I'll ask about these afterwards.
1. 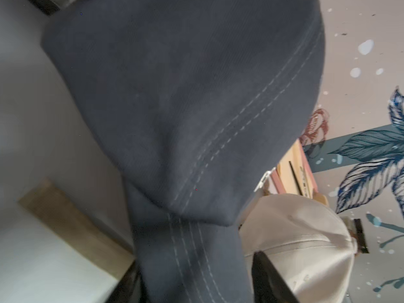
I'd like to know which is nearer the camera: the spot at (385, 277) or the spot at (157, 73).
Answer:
the spot at (157, 73)
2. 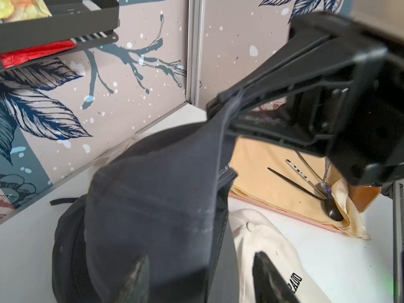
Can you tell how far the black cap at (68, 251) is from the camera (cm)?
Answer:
32.9 cm
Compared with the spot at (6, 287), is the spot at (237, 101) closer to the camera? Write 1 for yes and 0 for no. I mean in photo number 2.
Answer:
1
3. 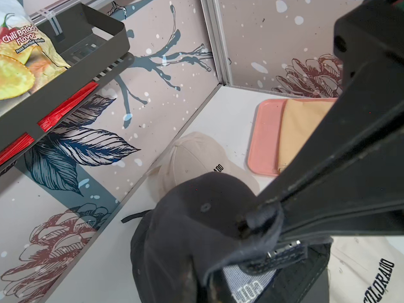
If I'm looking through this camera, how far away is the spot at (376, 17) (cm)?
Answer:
7.8 cm
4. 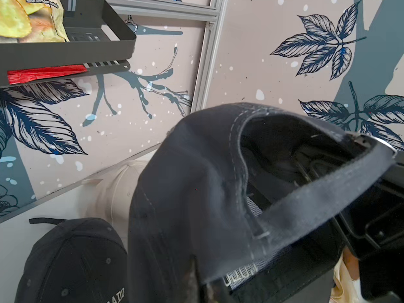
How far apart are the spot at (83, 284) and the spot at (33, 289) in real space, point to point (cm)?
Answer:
6.2 cm
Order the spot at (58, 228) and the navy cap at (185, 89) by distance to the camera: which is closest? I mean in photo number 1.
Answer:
the navy cap at (185, 89)
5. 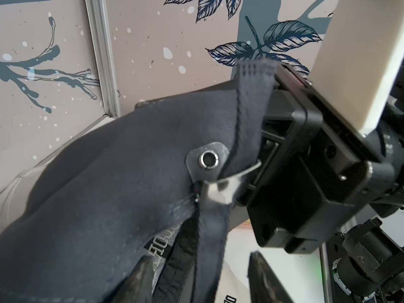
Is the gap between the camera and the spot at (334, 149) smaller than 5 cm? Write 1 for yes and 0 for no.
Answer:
0
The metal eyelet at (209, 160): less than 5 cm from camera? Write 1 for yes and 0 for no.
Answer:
0
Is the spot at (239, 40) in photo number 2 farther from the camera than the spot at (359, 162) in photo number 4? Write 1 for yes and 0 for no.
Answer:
1
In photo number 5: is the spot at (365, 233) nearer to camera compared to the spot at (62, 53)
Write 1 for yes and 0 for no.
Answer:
1
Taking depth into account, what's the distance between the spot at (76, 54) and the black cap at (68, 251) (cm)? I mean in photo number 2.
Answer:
41.4 cm
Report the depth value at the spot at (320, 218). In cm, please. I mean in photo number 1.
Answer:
26.5 cm
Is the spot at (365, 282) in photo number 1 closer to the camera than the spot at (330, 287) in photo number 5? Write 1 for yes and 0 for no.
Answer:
0
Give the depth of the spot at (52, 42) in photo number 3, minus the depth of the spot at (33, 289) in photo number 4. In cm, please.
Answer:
6.5 cm
